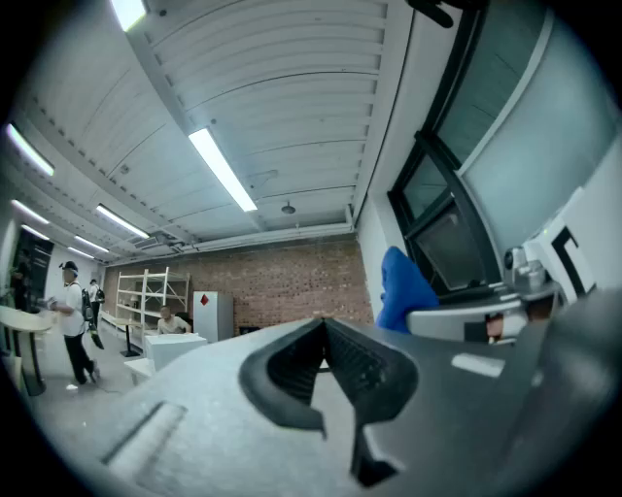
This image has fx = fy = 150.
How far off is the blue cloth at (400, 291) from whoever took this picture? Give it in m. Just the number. 0.13
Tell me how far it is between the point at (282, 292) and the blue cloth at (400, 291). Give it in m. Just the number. 2.51
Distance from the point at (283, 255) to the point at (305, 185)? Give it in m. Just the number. 1.34
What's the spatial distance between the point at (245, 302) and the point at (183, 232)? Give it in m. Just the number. 1.99
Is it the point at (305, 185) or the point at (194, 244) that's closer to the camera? point at (305, 185)
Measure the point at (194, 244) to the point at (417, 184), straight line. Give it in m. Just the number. 3.71
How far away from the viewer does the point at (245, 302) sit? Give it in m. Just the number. 2.38
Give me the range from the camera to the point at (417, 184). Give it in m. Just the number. 1.34
